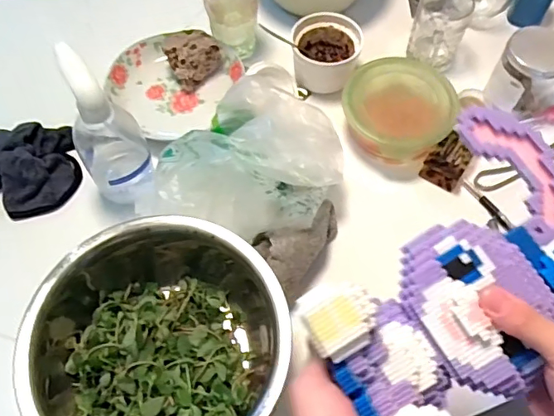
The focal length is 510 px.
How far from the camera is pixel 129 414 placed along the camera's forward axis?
491 mm

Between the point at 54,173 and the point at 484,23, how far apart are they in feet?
2.253

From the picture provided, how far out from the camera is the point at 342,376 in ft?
1.031

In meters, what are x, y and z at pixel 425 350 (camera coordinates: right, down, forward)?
(0.096, 0.092, 0.329)

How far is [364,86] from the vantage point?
682 millimetres

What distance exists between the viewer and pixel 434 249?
342mm

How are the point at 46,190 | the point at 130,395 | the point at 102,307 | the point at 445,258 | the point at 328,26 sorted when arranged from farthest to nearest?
1. the point at 328,26
2. the point at 46,190
3. the point at 102,307
4. the point at 130,395
5. the point at 445,258

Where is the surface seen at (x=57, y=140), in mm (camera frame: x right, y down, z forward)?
(-299, -92, 695)

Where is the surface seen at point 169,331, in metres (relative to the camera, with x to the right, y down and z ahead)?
(-0.114, 0.131, 0.542)

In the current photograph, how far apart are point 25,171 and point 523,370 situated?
590 millimetres

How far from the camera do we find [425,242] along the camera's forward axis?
354mm

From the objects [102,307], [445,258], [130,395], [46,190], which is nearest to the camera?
[445,258]

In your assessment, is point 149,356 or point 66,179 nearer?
point 149,356

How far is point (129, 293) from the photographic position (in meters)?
0.582

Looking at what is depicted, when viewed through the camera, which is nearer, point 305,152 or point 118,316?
point 118,316

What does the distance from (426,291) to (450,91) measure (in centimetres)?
41.9

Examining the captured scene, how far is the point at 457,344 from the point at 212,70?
54.6 cm

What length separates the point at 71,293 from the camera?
0.579 meters

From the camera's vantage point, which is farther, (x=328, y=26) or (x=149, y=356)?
(x=328, y=26)

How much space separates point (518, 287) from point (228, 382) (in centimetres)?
32.5

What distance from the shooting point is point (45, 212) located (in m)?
0.652

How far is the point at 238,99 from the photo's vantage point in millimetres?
666

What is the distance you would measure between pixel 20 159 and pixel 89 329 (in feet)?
0.814
